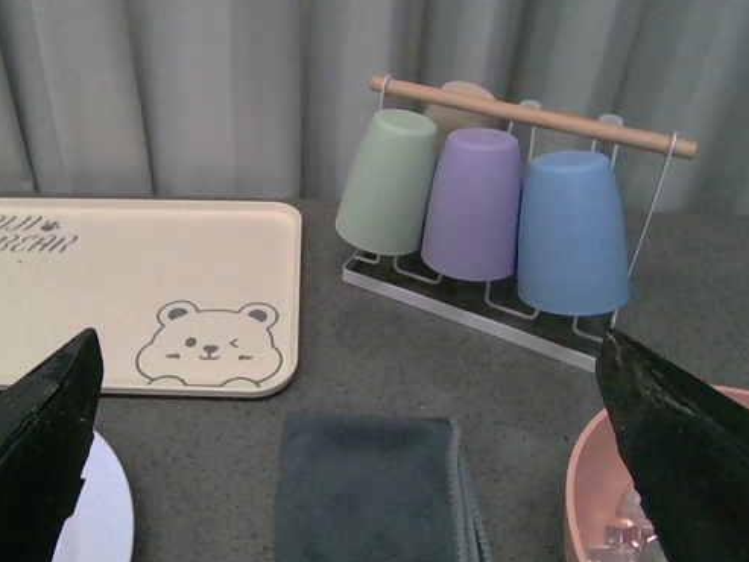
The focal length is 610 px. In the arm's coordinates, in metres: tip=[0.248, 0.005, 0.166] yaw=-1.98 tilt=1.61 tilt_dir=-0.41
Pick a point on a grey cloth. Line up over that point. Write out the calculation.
Grey cloth: at (371, 492)
Where the gripper would land: below the picture
Error right in the picture ≈ 0.037 m
Error up in the picture ≈ 0.173 m
Picture right, in the arm's axes = (cos(yaw), sin(yaw)) = (cos(-1.98), sin(-1.98)) = (-0.398, -0.917)
Picture up, in the arm's axes = (-sin(yaw), cos(yaw)) = (0.917, -0.398)
Move = error right × picture right + error up × picture up = 0.037 × (-0.398, -0.917) + 0.173 × (0.917, -0.398) = (0.144, -0.103) m
New position = tip + move = (0.248, 0.005) + (0.144, -0.103) = (0.392, -0.098) m
Distance to move = √(0.144² + (-0.103)²) = 0.177 m
Already lined up (within 0.02 m)? 0.177 ≥ 0.02, so no
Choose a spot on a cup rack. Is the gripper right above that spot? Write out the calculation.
Cup rack: at (535, 113)
Where the gripper would land: below the picture
Error right in the picture ≈ 0.187 m
Error up in the picture ≈ 0.391 m
Picture right, in the arm's axes = (cos(yaw), sin(yaw)) = (cos(-1.98), sin(-1.98)) = (-0.398, -0.917)
Picture up, in the arm's axes = (-sin(yaw), cos(yaw)) = (0.917, -0.398)
Move = error right × picture right + error up × picture up = 0.187 × (-0.398, -0.917) + 0.391 × (0.917, -0.398) = (0.284, -0.327) m
New position = tip + move = (0.248, 0.005) + (0.284, -0.327) = (0.532, -0.322) m
Distance to move = √(0.284² + (-0.327)²) = 0.433 m
Lined up (within 0.02 m)? 0.433 ≥ 0.02, so no
